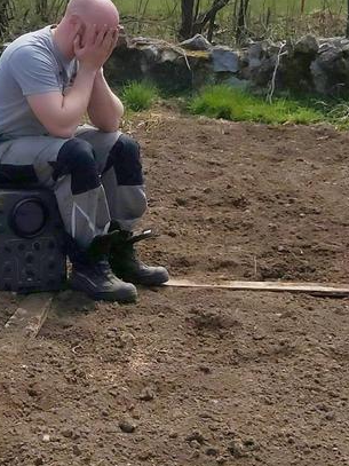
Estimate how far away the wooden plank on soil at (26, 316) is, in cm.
363.3
